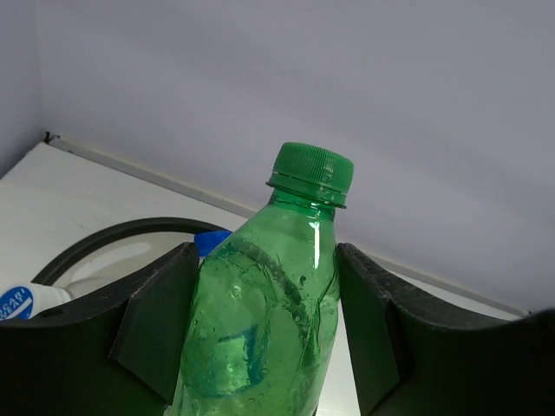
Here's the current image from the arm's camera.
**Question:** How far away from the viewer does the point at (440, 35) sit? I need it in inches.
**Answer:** It's 17.6 in away.

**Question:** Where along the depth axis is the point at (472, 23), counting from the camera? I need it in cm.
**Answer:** Maybe 43.5 cm.

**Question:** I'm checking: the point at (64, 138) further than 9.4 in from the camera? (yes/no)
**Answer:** yes

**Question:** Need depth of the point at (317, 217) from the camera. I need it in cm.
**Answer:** Roughly 12.7 cm from the viewpoint.

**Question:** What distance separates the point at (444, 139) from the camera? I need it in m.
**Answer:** The camera is 0.551 m from the point at (444, 139).

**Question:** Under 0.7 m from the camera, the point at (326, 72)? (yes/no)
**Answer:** yes

